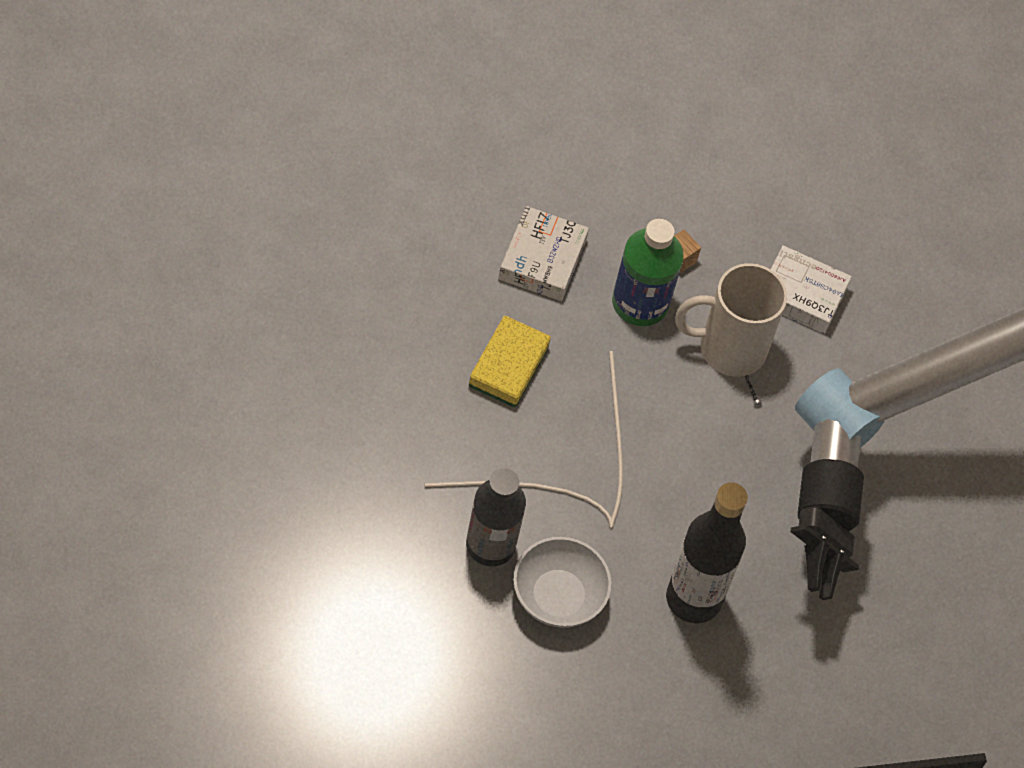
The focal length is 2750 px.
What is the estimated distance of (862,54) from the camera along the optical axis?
324.7cm

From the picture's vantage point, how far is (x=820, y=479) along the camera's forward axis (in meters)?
2.828

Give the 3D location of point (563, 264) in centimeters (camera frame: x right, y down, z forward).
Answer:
(5.7, -13.1, 302.7)

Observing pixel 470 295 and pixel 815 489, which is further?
pixel 470 295

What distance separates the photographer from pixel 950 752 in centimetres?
281.5

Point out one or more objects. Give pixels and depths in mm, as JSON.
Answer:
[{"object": "bottle", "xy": [709, 558], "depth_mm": 2733}]

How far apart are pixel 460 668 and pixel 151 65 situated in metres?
0.814

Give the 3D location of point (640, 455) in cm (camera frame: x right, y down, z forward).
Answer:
(13.8, 7.7, 294.9)

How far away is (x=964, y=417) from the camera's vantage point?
3014 mm

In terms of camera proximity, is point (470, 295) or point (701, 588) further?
point (470, 295)

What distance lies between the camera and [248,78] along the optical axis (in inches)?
123.59

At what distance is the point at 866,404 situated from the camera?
9.397 feet

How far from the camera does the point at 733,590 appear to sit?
288.1cm

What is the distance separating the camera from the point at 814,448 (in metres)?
2.867

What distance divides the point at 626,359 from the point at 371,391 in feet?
0.929

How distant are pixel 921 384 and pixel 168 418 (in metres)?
0.791

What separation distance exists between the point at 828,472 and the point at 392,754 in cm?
53.1
